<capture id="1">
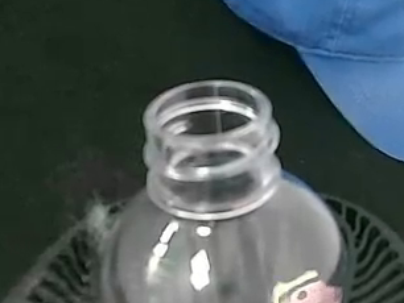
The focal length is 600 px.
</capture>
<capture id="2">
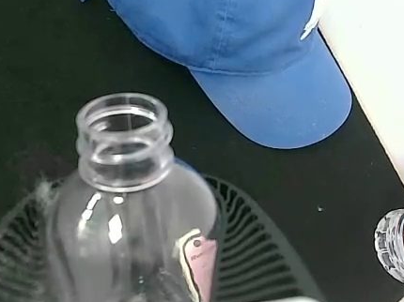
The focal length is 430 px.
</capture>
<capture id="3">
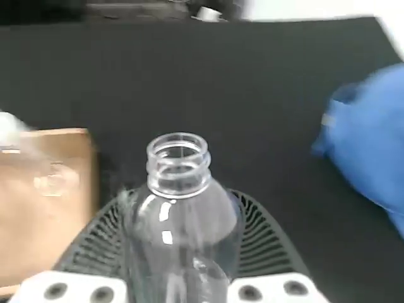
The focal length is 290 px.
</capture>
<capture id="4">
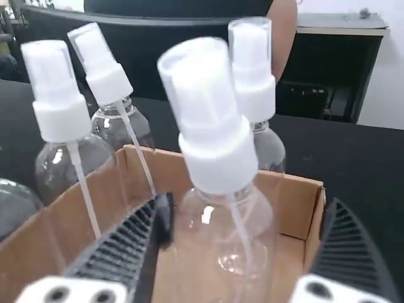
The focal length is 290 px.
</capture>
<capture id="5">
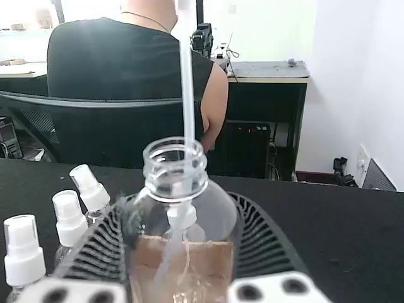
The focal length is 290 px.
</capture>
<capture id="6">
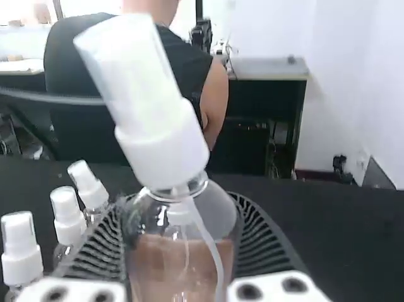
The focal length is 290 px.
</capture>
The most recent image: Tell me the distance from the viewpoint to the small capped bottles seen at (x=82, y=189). Roughly 10.0 in.
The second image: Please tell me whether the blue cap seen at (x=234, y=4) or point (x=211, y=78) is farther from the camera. Point (x=211, y=78).
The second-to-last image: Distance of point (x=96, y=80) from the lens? Roughly 27.1 in.
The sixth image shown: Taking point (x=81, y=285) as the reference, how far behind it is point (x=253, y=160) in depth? Roughly 72.5 in.
